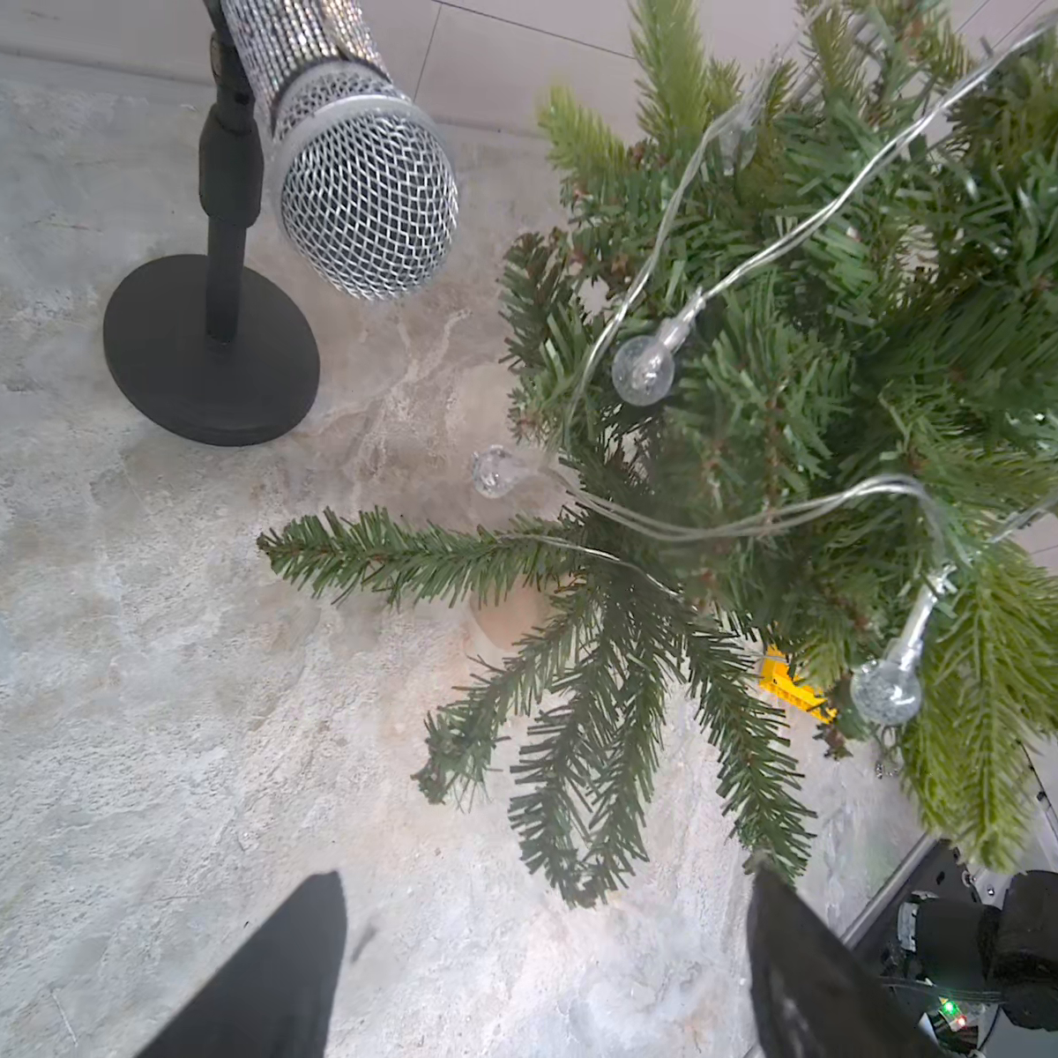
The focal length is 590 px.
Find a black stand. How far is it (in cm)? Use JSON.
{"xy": [211, 350], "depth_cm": 34.1}
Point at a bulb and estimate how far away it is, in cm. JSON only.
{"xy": [645, 365], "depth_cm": 16.2}
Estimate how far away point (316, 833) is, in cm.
31.0
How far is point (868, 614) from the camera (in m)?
0.167
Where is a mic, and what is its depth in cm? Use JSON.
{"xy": [357, 170], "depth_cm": 15.2}
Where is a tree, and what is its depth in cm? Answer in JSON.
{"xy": [934, 346], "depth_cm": 15.9}
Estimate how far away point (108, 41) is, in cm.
37.8
